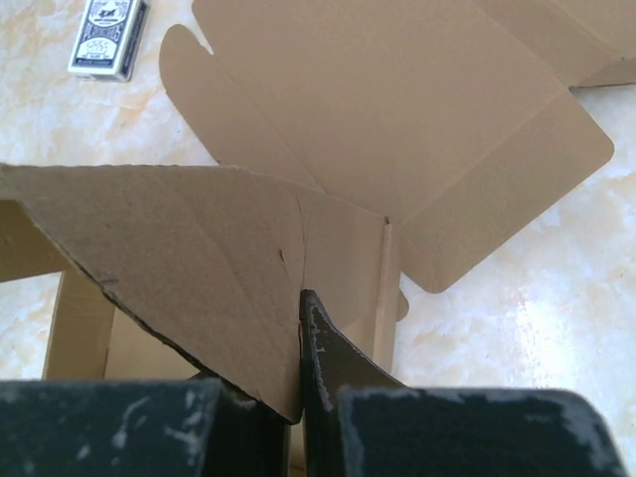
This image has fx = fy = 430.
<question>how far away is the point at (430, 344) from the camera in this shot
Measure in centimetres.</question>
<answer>About 32.1 centimetres</answer>
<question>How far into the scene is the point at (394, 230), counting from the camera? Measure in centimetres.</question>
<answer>About 33.0 centimetres</answer>
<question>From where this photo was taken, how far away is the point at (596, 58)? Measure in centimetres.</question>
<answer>About 32.3 centimetres</answer>
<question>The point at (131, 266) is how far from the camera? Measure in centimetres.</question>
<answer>About 6.7 centimetres</answer>
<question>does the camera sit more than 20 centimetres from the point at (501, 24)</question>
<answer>Yes</answer>
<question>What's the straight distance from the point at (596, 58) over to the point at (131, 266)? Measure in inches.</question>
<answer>About 14.8 inches</answer>
